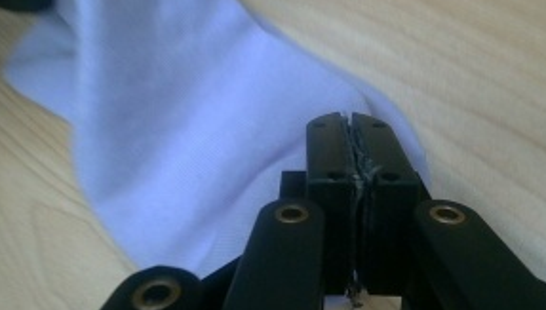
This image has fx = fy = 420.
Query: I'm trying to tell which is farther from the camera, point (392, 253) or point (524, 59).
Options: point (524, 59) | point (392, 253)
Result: point (524, 59)
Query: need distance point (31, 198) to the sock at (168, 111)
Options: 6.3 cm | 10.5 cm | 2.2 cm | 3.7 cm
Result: 6.3 cm
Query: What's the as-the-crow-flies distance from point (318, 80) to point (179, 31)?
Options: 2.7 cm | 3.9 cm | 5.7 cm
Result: 5.7 cm
